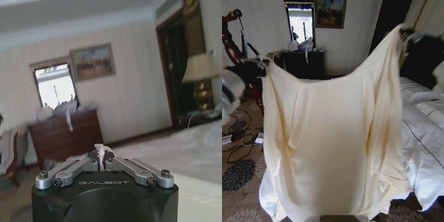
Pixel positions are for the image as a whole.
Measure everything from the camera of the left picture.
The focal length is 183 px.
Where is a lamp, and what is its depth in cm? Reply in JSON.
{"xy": [201, 74], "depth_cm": 227.6}
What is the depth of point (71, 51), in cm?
345.8
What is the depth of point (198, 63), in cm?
230.7
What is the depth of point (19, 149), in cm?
287.9
